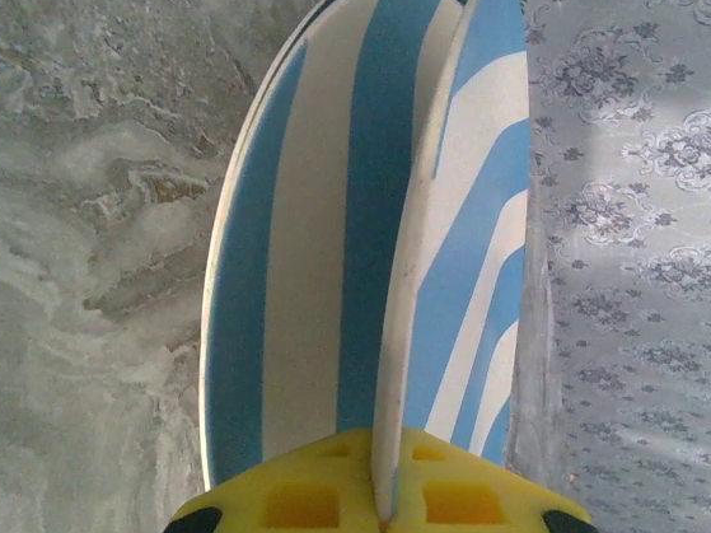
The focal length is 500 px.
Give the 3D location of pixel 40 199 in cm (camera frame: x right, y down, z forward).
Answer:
(-5.6, -1.2, 9.0)

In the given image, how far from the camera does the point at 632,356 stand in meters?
0.492

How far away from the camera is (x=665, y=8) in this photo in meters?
0.278

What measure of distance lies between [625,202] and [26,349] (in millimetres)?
397

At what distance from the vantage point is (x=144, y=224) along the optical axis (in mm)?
107

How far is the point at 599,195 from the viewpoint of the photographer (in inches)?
15.06

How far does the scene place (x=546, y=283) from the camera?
0.408 meters

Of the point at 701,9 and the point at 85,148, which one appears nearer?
the point at 85,148

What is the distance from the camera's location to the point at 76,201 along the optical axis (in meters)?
0.095

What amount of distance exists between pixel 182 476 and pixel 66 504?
0.090 feet

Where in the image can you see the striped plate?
(342, 219)

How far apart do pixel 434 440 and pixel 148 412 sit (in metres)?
0.067

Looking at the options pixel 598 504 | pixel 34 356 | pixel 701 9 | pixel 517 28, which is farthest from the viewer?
pixel 598 504

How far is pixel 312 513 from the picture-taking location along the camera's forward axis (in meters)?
0.072

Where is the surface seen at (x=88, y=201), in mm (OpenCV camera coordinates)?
(-51, -12, 97)

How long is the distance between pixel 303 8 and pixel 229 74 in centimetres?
3.5

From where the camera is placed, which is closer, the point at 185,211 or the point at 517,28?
the point at 185,211

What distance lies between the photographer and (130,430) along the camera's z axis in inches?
4.32
